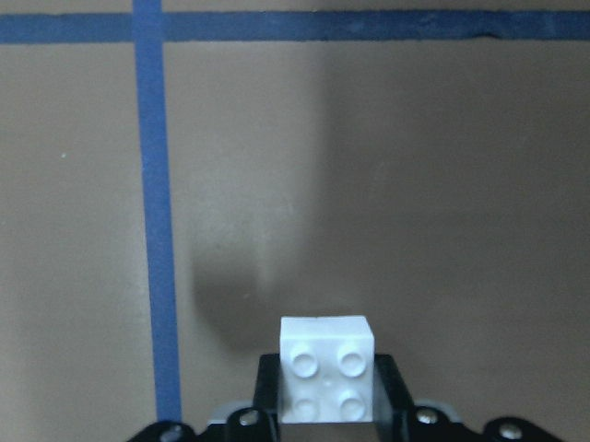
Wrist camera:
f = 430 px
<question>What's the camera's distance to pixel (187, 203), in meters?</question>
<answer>Looks like 0.166 m.</answer>
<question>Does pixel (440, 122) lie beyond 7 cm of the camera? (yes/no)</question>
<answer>Yes</answer>
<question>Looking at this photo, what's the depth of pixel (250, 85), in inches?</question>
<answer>Maybe 6.3 in.</answer>
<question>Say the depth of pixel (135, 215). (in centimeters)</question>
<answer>About 16.7 cm.</answer>
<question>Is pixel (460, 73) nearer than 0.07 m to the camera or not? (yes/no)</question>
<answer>No</answer>
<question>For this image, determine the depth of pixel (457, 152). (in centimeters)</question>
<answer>Around 16.4 cm.</answer>
